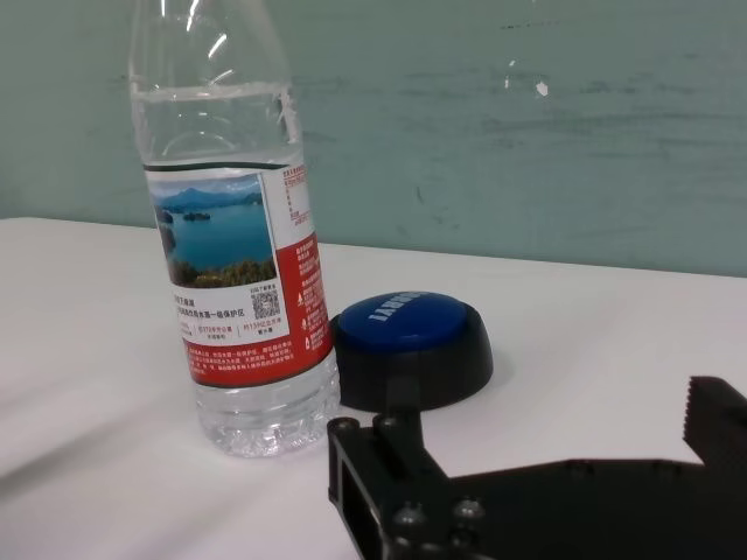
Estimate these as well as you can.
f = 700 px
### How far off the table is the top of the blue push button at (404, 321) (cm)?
4.1

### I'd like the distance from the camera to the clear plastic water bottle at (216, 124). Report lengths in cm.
25.8

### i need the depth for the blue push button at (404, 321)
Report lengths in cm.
33.7

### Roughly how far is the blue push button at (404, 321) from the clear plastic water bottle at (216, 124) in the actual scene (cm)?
13.0

